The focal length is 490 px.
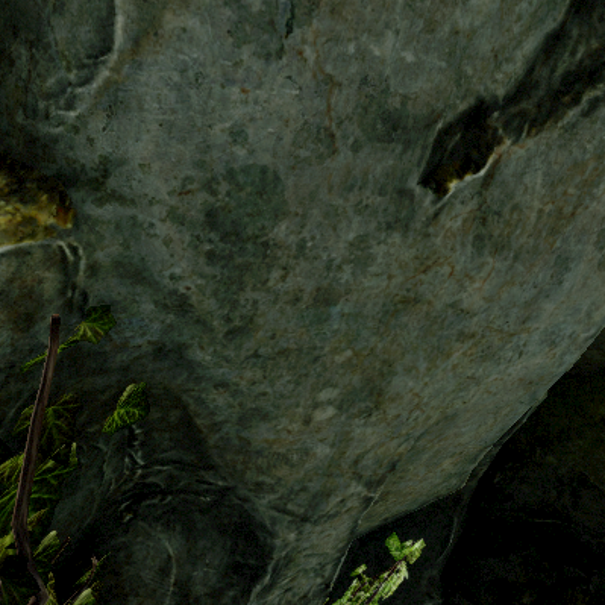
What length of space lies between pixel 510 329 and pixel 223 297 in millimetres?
1187

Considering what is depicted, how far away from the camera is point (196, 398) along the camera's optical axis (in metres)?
1.75

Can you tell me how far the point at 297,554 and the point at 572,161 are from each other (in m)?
2.09

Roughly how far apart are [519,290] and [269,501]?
1.37 metres

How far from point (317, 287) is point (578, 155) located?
990 mm

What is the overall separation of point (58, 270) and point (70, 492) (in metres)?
1.02

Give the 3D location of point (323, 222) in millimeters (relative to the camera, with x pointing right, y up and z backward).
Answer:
(64, 247, -1447)

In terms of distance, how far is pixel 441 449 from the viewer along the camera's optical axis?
101 inches

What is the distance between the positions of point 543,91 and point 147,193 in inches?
50.0

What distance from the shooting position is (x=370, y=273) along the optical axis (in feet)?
5.29

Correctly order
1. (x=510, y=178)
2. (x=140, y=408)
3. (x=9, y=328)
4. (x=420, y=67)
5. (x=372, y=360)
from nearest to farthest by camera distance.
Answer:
(x=9, y=328) < (x=420, y=67) < (x=140, y=408) < (x=510, y=178) < (x=372, y=360)

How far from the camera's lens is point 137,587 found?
98.1 inches

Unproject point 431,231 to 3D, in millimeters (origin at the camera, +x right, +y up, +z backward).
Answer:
(426, 242, -1606)

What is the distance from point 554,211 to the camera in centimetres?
172

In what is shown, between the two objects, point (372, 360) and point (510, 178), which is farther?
point (372, 360)

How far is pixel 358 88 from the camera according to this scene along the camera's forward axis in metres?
1.28

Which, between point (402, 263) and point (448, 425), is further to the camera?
point (448, 425)

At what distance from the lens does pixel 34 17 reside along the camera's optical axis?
42.3 inches

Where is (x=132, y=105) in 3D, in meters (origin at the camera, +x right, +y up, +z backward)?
(-0.40, 0.46, -1.08)

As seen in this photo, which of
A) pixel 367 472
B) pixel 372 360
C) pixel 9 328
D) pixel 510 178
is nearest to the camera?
pixel 9 328

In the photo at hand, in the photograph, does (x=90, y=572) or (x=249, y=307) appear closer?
(x=249, y=307)

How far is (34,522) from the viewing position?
1354mm

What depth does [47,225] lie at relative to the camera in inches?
45.7
